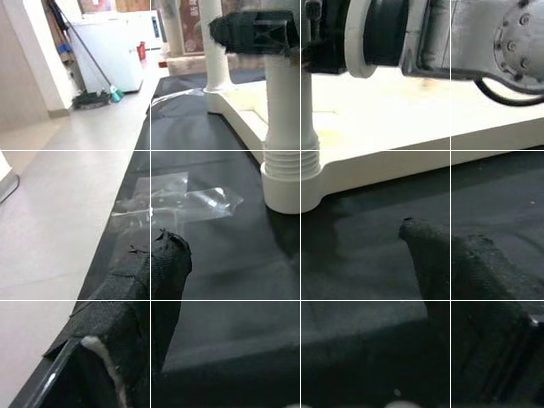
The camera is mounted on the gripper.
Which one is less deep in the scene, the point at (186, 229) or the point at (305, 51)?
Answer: the point at (305, 51)
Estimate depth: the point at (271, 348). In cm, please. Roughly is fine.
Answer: 20 cm
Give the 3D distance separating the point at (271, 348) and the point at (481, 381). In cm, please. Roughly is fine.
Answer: 14 cm
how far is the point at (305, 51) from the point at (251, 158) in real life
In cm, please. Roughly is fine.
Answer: 20 cm
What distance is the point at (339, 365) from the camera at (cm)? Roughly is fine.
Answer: 19 cm
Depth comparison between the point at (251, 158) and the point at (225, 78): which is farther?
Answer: the point at (225, 78)
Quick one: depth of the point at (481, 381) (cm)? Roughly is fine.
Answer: 7 cm
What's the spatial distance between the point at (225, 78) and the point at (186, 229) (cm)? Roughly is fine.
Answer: 33 cm
